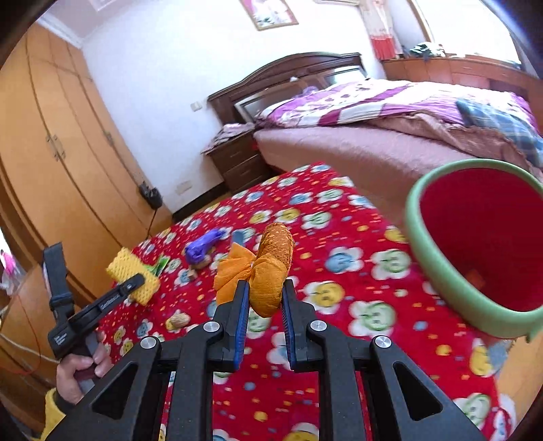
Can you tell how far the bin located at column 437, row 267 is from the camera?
about 12.4 centimetres
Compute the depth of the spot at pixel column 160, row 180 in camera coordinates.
about 185.9 centimetres
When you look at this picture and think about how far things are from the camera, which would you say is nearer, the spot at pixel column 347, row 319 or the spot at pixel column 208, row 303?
the spot at pixel column 347, row 319
